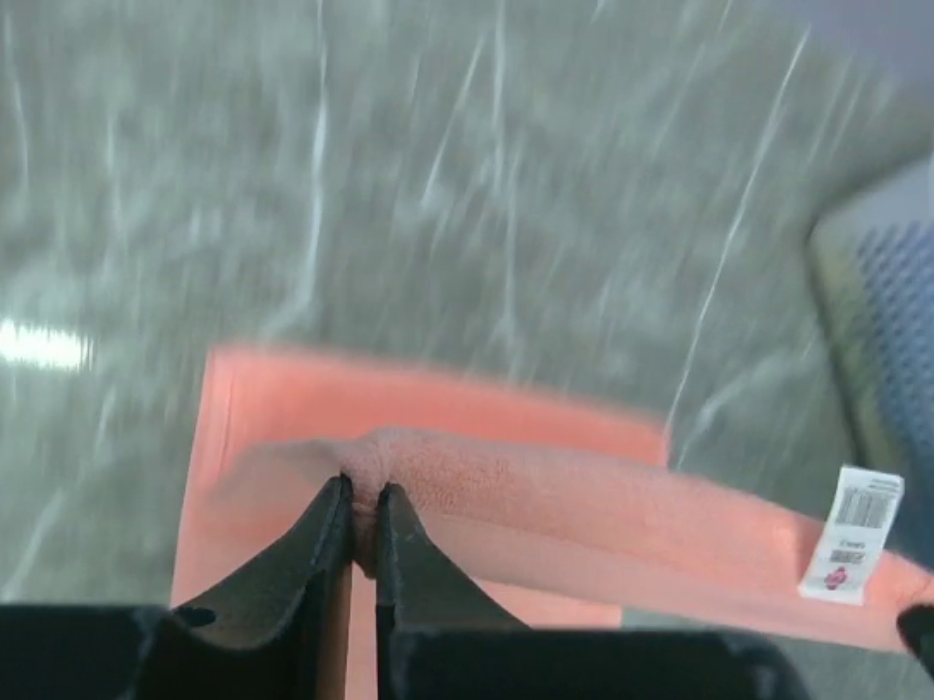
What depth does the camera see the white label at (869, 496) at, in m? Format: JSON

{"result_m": 0.222}

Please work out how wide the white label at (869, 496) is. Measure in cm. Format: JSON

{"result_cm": 2.2}

